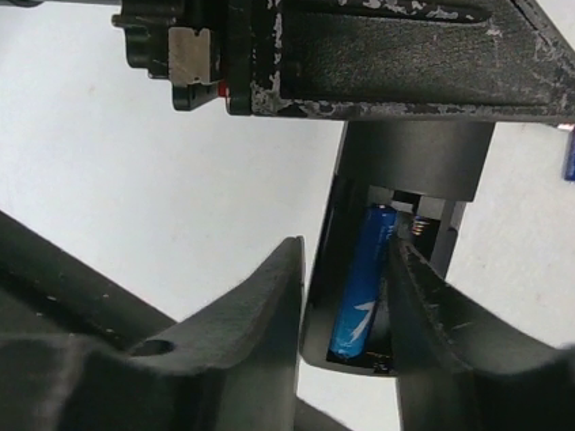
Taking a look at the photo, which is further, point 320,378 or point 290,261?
point 320,378

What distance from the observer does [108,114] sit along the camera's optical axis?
34.9 centimetres

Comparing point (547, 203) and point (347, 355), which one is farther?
point (547, 203)

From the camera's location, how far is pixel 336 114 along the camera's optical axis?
4.41 inches

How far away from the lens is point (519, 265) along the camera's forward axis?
324 millimetres

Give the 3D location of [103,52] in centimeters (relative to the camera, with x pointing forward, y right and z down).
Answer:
(34.7, -11.6, -10.4)

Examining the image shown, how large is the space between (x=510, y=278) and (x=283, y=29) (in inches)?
10.76

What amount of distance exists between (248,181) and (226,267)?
0.056m

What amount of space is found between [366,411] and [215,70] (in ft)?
0.958

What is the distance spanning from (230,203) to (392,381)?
0.504 ft

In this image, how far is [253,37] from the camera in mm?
102

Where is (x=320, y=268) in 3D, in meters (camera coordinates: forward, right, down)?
(0.148, 0.009, 0.015)

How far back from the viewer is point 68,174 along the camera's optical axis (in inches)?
13.99

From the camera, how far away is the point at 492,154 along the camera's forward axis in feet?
1.059

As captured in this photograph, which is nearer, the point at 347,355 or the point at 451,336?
the point at 451,336

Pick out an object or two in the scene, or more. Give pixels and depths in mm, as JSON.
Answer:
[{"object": "blue battery", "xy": [363, 288], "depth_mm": 145}]

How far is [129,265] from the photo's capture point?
0.355 meters

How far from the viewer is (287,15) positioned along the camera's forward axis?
109 mm
